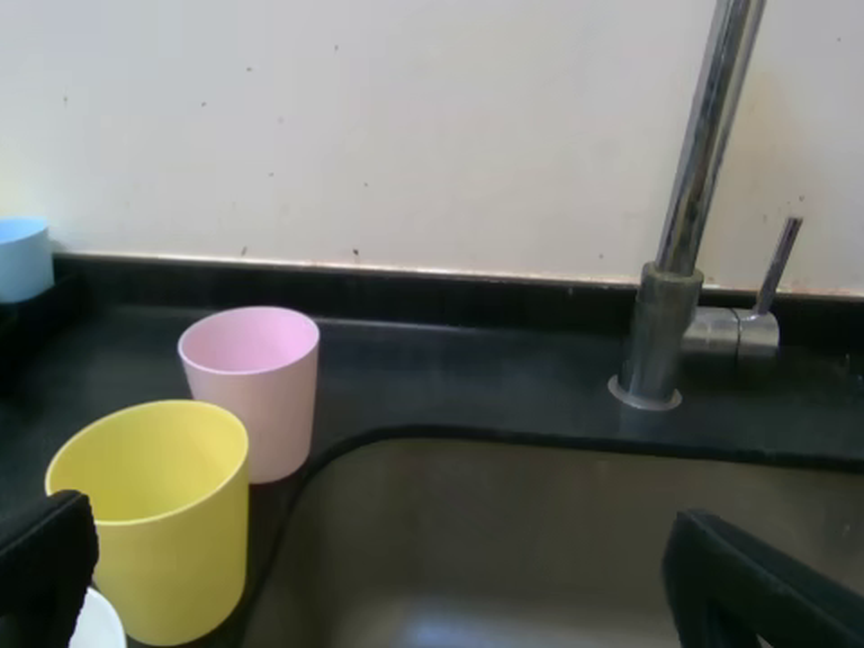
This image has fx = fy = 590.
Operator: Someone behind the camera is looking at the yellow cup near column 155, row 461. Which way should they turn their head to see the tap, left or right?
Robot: right
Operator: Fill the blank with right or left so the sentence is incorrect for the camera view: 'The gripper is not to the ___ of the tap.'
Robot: left
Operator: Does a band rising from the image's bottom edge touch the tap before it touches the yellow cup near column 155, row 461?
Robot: no
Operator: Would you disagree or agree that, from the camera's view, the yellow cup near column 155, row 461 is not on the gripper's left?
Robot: disagree
